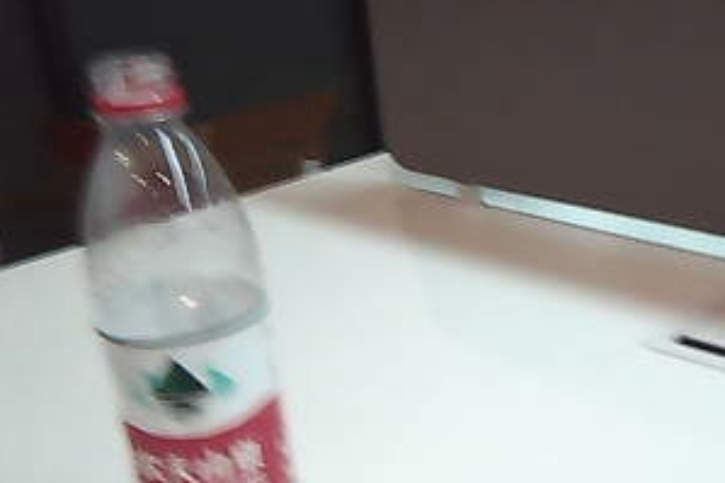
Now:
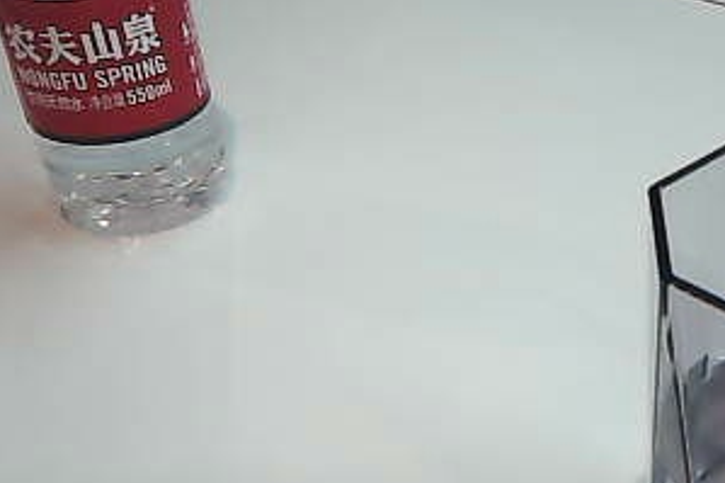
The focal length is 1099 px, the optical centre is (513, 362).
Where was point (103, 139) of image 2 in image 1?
out of view
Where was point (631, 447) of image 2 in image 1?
out of view
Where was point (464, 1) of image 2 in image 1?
[508, 369]
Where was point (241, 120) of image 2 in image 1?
out of view
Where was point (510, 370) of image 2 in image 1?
out of view
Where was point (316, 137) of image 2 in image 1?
out of view
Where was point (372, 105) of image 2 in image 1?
[429, 477]
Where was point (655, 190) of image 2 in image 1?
out of view
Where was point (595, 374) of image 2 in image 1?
out of view
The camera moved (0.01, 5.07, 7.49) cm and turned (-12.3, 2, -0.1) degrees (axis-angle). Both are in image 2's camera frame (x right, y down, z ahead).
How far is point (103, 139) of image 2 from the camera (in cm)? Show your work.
Match in image 1: out of view, so can't triangulate
Estimated depth ≈ 38.0 cm
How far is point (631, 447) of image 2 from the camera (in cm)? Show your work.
Match in image 1: out of view, so can't triangulate
Estimated depth ≈ 30.8 cm
